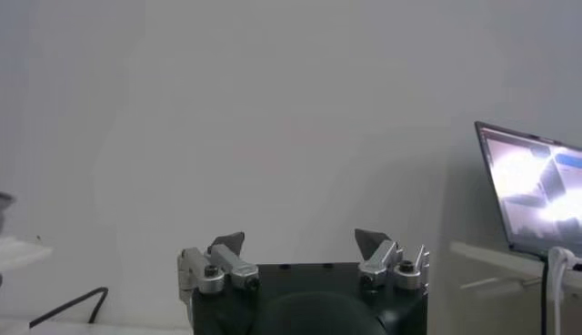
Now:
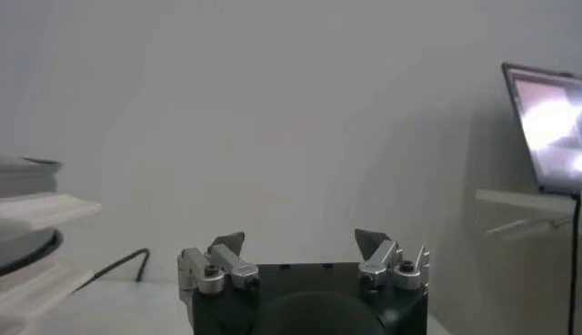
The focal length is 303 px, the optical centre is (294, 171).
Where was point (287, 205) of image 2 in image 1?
[261, 247]
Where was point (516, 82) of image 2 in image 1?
[488, 140]
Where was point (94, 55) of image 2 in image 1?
[76, 83]
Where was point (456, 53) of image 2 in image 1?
[433, 108]
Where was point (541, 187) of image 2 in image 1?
[511, 245]
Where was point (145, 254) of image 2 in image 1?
[102, 293]
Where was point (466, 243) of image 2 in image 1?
[441, 296]
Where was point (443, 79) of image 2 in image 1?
[420, 132]
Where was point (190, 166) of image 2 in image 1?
[163, 200]
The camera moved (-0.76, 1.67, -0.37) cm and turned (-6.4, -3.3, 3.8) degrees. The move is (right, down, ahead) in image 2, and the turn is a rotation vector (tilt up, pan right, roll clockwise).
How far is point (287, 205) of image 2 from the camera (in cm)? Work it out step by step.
In image 1: (261, 247)
Lens distortion: small
Without the rotation = (261, 247) rotated by (6.4, 3.3, -3.8) degrees = (283, 213)
Disparity in y = 213 - 205 = 8 px, too small to triangulate
Depth by eye ≈ 59.7 cm
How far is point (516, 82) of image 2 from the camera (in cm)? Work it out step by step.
In image 1: (488, 140)
Lens distortion: small
Without the rotation = (488, 140) rotated by (6.4, 3.3, -3.8) degrees = (514, 89)
Disparity in y = 89 - 82 = 7 px, too small to triangulate
Depth by eye ≈ 56.9 cm
